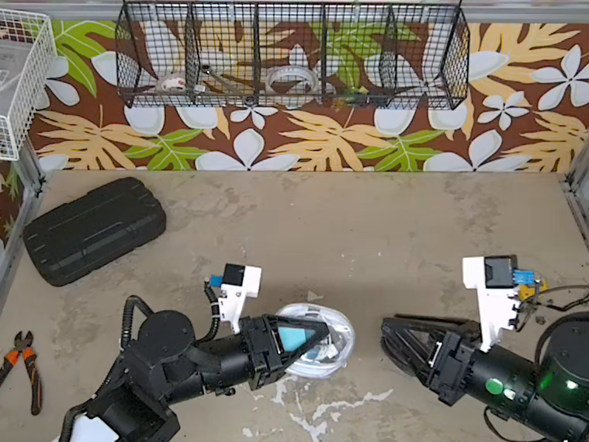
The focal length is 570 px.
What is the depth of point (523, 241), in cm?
113.1
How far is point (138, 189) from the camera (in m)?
1.131
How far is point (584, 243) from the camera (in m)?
1.147
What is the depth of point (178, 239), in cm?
113.2
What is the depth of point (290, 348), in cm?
65.4
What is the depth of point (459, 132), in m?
1.194
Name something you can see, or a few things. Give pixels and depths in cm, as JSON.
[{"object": "orange black pliers", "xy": [22, 341], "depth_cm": 97.4}, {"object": "black wire basket", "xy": [377, 46], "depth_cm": 99.2}, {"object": "black hard plastic case", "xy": [61, 243], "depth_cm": 104.3}]
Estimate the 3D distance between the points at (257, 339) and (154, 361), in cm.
12.3
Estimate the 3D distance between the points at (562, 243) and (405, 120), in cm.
40.1
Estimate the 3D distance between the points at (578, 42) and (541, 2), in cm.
12.4
